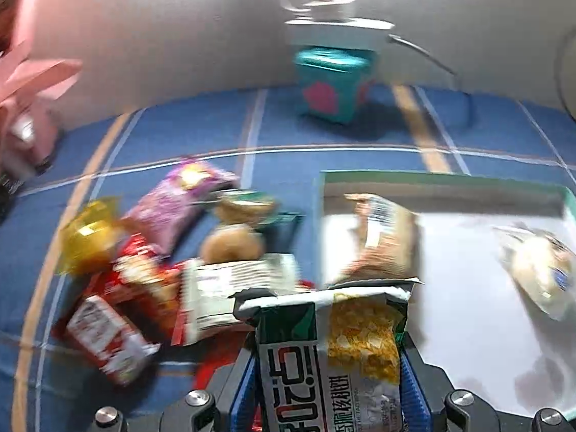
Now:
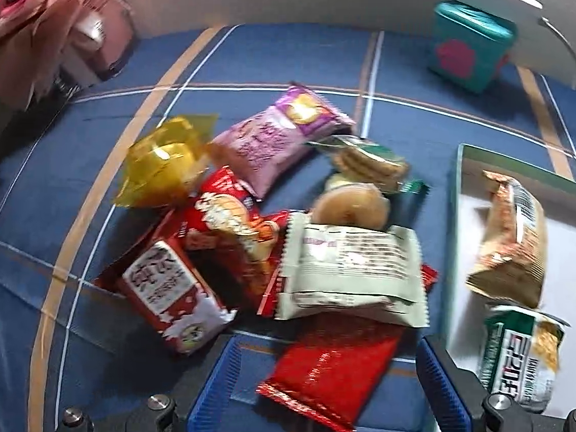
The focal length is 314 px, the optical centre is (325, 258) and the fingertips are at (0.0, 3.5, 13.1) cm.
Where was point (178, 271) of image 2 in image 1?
[106, 318]
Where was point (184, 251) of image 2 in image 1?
[112, 303]
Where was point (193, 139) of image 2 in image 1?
[107, 216]
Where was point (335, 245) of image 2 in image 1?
[219, 278]
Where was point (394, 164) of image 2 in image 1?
[260, 204]
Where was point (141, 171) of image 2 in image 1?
[72, 247]
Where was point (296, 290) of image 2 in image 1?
[196, 319]
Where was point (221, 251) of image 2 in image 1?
[139, 300]
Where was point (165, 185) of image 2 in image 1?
[91, 255]
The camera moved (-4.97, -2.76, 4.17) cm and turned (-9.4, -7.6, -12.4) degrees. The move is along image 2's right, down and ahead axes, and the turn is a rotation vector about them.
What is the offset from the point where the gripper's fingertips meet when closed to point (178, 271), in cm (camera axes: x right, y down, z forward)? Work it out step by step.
In image 1: (106, 318)
Lens distortion: significant, but it mostly cancels in the depth
With the camera's turn undone = (106, 318) rotated by (9.4, 7.6, 12.4) degrees = (162, 224)
Disparity in y = 224 − 271 = -47 px
Pixels from centre = 224 − 258 = -34 px
Depth = (focal length × move down − pixels from centre × move ahead) ÷ disparity = (314 × (-2.76) − (-34) × 4.17) ÷ (-47) = (-866.64 − (-141.78)) ÷ (-47) = -724.86 ÷ (-47) = 15.4 cm
Right of the camera ≈ -7.9 cm
Down from the camera ≈ 0.7 cm
From the fingertips = (right, down, depth) − fingertips = (-7.9, 0.7, 15.4) − (0.0, 3.5, 13.1) = (-7.9, -2.8, 2.3) cm
Would closing now pinch that exact spot? no
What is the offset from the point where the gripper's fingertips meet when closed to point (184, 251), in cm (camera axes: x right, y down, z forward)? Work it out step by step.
In image 1: (112, 303)
Lens distortion: significant, but it mostly cancels in the depth
With the camera's turn undone = (112, 303) rotated by (9.4, 7.6, 12.4) degrees = (169, 211)
Disparity in y = 211 − 251 = -40 px
Pixels from centre = 211 − 258 = -47 px
Depth = (focal length × move down − pixels from centre × move ahead) ÷ disparity = (314 × (-2.76) − (-47) × 4.17) ÷ (-40) = (-866.64 − (-195.99)) ÷ (-40) = -670.65 ÷ (-40) = 16.8 cm
Right of the camera ≈ -8.2 cm
Down from the camera ≈ -0.4 cm
From the fingertips = (right, down, depth) − fingertips = (-8.2, -0.4, 16.8) − (0.0, 3.5, 13.1) = (-8.2, -3.9, 3.7) cm
Would closing now pinch that exact spot? no
